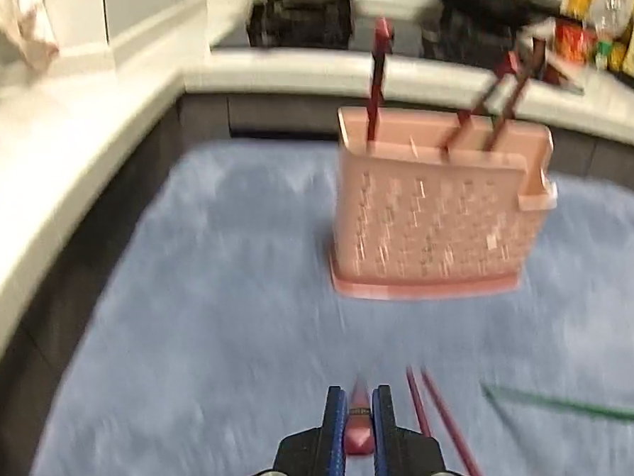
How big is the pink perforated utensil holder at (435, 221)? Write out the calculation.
True size ≈ 16.5 cm
Opposite edges: (440, 297), (450, 113)
Size in the image = √((450 − 440)² + (297 − 113)²) = 184 px
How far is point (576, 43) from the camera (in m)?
0.947
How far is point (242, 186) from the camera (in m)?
0.488
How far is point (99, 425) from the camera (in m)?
0.276
